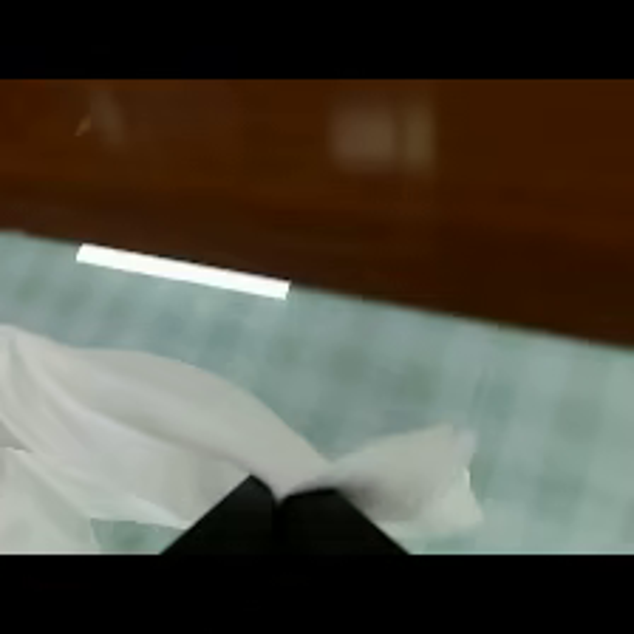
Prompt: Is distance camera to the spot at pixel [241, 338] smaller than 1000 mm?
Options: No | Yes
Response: Yes

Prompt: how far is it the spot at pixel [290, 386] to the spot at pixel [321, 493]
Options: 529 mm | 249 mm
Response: 529 mm

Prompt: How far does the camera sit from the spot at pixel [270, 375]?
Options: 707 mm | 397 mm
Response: 707 mm

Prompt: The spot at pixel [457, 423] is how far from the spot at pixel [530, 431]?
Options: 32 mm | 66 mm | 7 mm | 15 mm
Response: 66 mm

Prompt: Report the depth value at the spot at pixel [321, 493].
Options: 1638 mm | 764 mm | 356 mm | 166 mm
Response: 166 mm

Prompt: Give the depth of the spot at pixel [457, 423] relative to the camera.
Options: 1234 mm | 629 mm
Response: 629 mm

